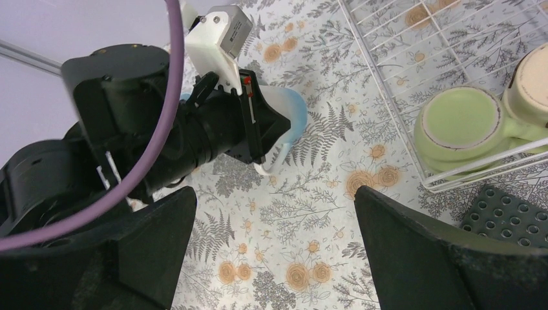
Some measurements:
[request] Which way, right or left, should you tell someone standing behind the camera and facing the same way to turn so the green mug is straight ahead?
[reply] right
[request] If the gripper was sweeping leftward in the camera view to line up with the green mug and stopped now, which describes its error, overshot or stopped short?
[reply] overshot
